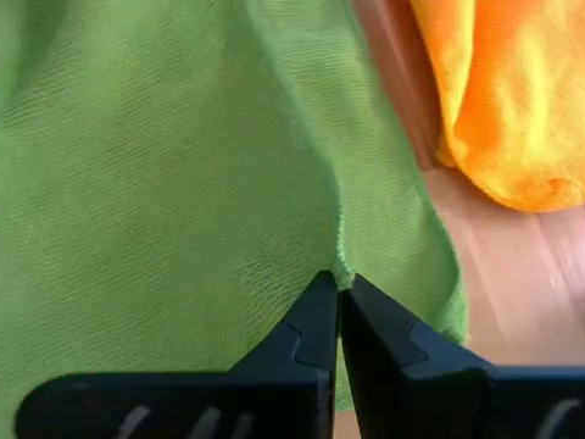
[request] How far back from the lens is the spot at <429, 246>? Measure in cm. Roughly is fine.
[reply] 18
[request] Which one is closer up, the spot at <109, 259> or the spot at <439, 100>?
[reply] spot at <109, 259>
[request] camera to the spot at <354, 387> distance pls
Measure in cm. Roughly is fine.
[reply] 9
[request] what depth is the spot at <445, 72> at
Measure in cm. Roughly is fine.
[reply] 19
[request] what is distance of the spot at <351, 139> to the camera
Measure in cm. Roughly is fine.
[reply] 18
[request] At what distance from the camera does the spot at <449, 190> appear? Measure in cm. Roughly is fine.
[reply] 20
